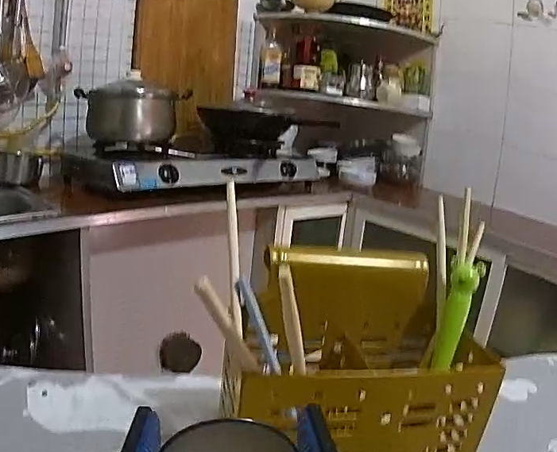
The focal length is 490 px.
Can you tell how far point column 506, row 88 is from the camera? I'd say 174.2 cm.
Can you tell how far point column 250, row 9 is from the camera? I'd say 187.6 cm.
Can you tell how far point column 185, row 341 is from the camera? I'd say 131.4 cm.
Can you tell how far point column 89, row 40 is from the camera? I'd say 143.5 cm.
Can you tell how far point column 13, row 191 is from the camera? I'd say 113.4 cm.
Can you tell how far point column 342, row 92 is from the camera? I'd say 190.9 cm.
